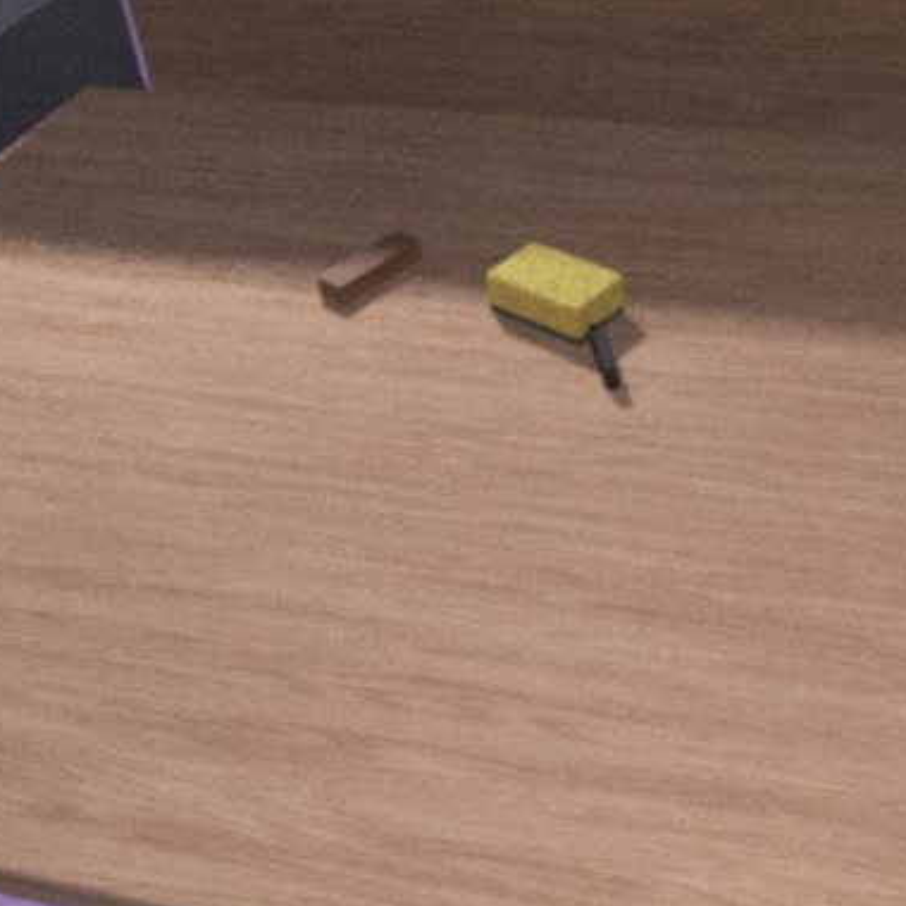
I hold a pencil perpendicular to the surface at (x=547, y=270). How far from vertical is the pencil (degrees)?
0
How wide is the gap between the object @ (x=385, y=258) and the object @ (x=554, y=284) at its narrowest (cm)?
10.7
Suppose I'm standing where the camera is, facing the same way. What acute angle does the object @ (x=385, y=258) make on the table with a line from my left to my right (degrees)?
46
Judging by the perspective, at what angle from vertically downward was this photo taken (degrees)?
50
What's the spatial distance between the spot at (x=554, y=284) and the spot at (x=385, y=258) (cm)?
17.5
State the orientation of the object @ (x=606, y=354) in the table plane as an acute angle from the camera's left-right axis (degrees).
83
